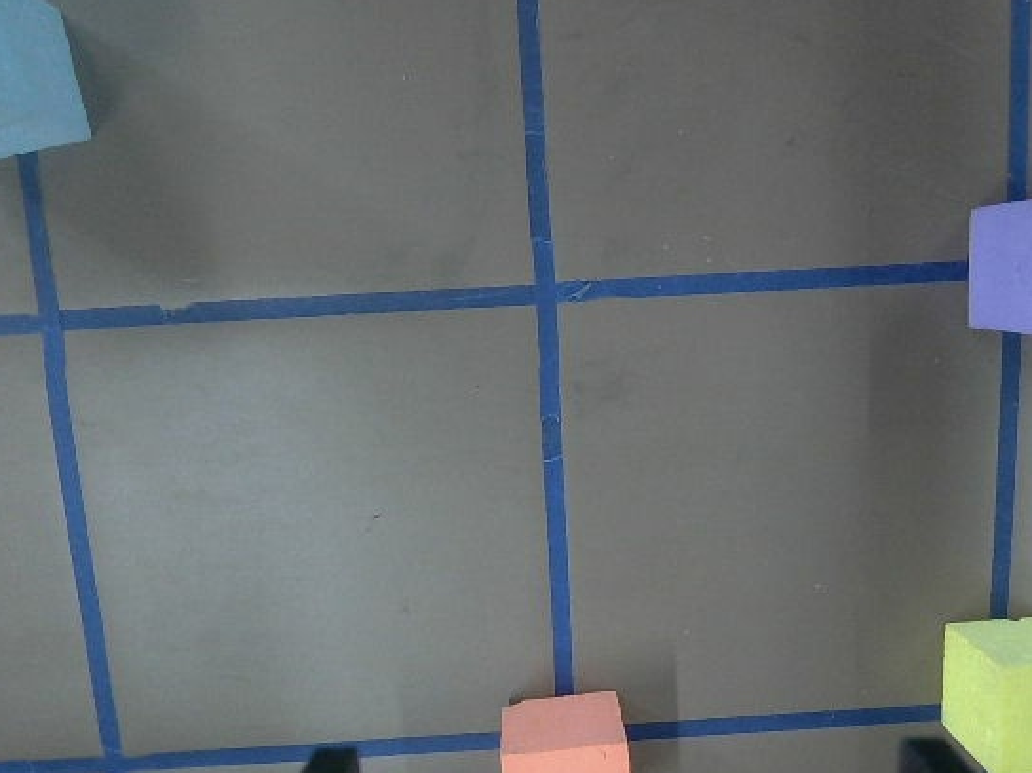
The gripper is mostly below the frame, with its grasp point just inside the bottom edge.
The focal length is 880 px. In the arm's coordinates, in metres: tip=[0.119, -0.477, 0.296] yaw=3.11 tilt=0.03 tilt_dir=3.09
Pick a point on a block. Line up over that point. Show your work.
Block: at (1031, 709)
Spot straight below the gripper: (566, 491)
Offset right in the image ≈ 0.218 m
Offset up in the image ≈ -0.102 m
Image right, in the arm's axes = (cos(yaw), sin(yaw)) = (cos(3.11), sin(3.11)) = (-1.000, 0.032)
Image up, in the arm's axes = (-sin(yaw), cos(yaw)) = (-0.032, -1.000)
Move = offset right × image right + offset up × image up = 0.218 × (-1.000, 0.032) + (-0.102) × (-0.032, -1.000) = (-0.215, 0.109) m
New position = tip + move = (0.119, -0.477) + (-0.215, 0.109) = (-0.096, -0.368) m
Length of the move = √((-0.215)² + 0.109²) = 0.241 m
Lined up before moving (within 0.02 m)? 0.241 ≥ 0.02, so no
